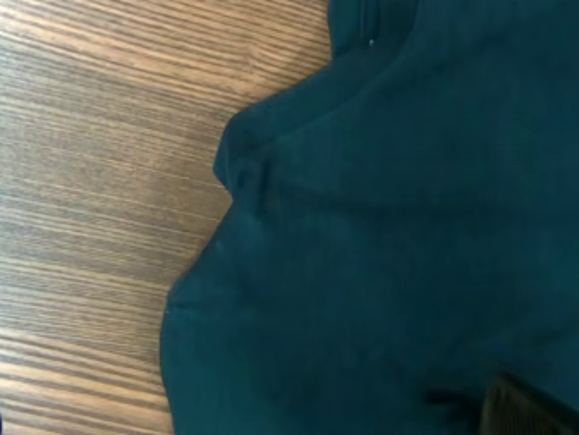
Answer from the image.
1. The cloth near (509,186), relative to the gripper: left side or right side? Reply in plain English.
Should be right.
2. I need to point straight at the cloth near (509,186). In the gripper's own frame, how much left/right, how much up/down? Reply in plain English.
Shift 12.4 centimeters right and 3.6 centimeters down.
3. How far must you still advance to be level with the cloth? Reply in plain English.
I'd say 16.6 centimeters.
